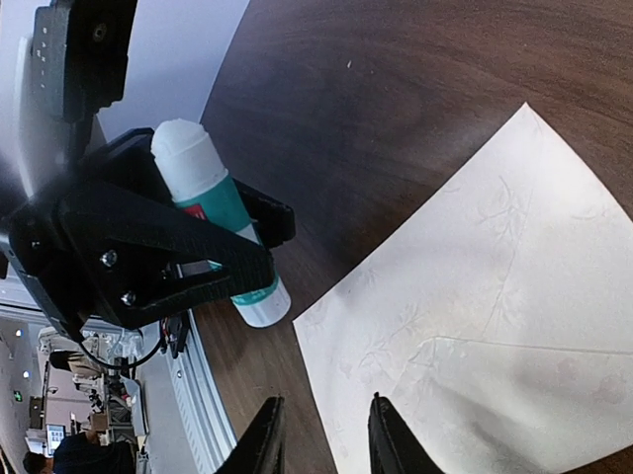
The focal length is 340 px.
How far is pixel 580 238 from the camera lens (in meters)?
0.081

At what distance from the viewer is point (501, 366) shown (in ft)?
0.310

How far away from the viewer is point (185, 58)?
46.6cm

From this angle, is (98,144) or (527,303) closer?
(527,303)

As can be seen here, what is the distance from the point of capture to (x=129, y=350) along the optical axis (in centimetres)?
64.3

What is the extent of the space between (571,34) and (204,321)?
359mm

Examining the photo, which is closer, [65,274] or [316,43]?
[65,274]

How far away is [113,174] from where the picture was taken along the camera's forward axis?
4.77 inches

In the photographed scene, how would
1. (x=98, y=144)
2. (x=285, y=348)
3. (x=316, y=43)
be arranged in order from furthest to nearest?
1. (x=316, y=43)
2. (x=285, y=348)
3. (x=98, y=144)

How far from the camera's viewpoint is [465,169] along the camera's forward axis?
4.68 inches

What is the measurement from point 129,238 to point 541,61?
6.35 inches

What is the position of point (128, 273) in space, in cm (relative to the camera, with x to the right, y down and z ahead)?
(-7.7, 1.5, 11.8)

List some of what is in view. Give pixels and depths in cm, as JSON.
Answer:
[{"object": "glue stick", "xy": [210, 197], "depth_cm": 10.9}]

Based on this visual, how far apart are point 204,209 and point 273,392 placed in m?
0.144

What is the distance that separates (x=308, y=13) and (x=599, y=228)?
10.94 inches

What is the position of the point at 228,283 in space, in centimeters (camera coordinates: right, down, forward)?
(-3.3, 1.8, 11.8)

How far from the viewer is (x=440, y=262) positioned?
12.2cm

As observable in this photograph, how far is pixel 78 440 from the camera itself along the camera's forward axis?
1918mm
